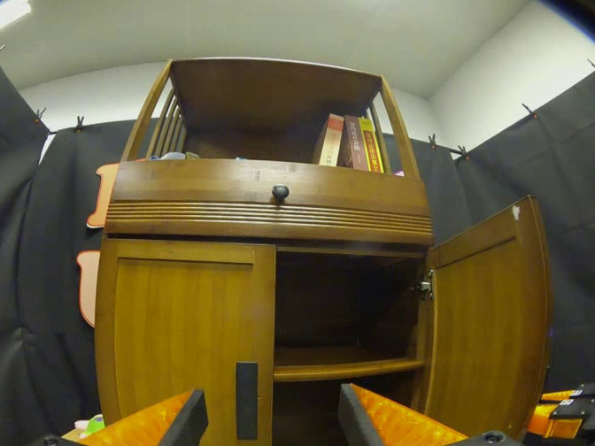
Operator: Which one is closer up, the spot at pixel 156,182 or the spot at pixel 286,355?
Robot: Should be the spot at pixel 156,182.
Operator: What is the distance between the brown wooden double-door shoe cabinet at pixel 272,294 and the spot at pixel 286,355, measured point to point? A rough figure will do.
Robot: I'd say 21 cm.
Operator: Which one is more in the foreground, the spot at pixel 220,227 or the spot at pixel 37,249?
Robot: The spot at pixel 220,227 is closer.
